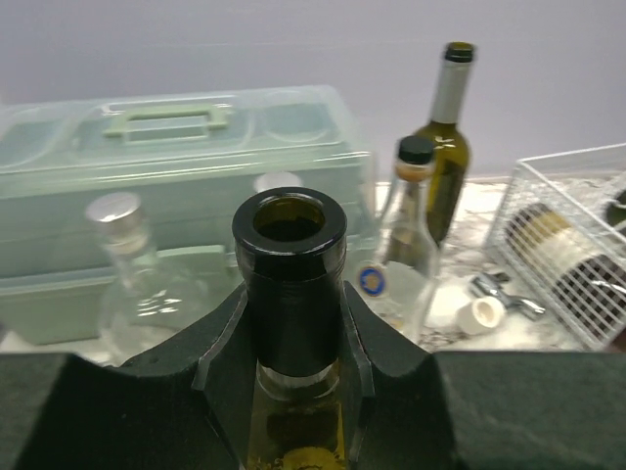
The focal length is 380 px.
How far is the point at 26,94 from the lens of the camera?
541mm

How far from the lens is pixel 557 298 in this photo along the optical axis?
458 mm

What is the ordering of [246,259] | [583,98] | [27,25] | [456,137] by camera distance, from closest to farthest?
[246,259] < [456,137] < [27,25] < [583,98]

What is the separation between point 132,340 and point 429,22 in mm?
551

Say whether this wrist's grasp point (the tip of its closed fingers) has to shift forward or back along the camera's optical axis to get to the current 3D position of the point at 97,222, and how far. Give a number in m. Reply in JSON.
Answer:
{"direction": "forward", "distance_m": 0.093}

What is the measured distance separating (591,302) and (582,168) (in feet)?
0.647

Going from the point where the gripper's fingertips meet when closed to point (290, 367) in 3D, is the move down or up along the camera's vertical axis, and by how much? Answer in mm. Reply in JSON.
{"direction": "down", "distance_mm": 22}

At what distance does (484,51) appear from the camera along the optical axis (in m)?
0.578

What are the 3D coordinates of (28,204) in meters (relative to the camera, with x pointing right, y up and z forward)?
(-0.249, 0.031, 0.328)

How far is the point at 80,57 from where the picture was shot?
0.520 metres

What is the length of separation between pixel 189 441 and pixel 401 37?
0.605 m

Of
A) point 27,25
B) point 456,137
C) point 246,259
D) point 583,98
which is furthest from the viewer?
point 583,98

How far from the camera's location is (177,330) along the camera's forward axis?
1.017ft

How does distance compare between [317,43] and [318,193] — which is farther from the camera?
[317,43]

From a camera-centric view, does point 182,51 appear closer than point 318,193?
No

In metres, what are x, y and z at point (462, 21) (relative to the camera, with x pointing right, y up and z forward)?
(0.210, 0.314, 0.545)

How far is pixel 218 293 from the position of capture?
411mm

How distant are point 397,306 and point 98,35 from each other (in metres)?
0.519

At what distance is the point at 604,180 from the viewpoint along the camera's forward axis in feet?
2.332

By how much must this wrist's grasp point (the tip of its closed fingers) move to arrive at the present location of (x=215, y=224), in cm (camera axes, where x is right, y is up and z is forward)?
(-9.3, 3.4, 23.1)

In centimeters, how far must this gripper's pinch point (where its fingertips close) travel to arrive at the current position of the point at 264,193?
5.1

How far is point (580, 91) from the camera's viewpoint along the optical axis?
2.098ft

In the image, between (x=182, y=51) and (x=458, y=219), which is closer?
(x=182, y=51)

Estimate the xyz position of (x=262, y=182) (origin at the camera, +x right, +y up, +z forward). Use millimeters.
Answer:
(-37, 39, 265)

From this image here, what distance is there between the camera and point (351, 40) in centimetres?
54.7

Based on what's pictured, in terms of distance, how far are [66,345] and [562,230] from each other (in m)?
0.614

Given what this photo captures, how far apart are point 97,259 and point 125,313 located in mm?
109
